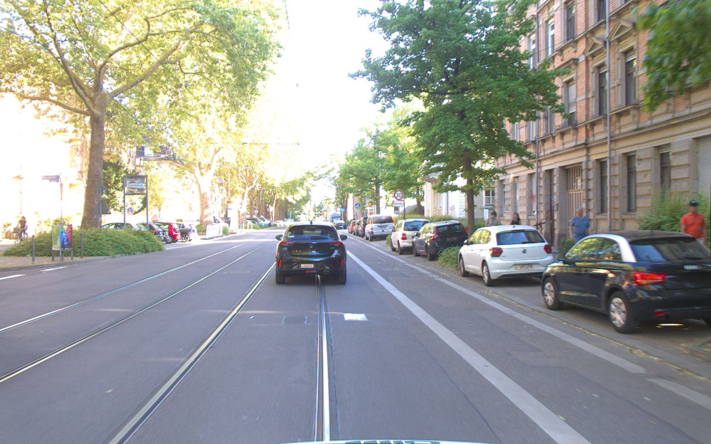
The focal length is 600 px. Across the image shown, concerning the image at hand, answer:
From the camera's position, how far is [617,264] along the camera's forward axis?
9.01 m

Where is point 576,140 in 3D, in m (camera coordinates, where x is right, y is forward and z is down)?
(8.96, 24.95, -3.09)

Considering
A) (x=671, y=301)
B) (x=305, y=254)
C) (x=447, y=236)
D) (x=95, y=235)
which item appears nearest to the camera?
(x=671, y=301)

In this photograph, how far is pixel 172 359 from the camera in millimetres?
6652

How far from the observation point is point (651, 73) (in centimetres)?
898

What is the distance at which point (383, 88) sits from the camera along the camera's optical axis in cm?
2099

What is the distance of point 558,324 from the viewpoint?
964cm

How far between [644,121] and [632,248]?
1292cm

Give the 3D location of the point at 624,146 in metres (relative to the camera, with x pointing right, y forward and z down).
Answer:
(9.38, 21.33, -2.44)

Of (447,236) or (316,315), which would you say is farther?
(447,236)

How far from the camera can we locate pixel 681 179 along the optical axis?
1812 cm

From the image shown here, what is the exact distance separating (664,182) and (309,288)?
12.9 metres

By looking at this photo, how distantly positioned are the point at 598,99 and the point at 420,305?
1581 cm

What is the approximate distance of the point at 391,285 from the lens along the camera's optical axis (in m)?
14.4

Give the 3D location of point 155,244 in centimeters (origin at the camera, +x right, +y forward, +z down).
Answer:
(-1090, 3167, 132)

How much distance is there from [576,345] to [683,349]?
4.23 ft

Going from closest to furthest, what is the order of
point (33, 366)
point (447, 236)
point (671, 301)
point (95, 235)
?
point (33, 366) → point (671, 301) → point (447, 236) → point (95, 235)

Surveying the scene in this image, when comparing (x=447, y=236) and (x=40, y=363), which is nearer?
(x=40, y=363)

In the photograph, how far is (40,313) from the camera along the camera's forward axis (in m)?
10.0

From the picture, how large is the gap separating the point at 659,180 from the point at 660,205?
327cm

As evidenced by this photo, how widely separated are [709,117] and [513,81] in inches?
222

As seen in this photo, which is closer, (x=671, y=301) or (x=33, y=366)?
(x=33, y=366)

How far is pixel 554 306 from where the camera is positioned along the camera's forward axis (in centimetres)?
1118
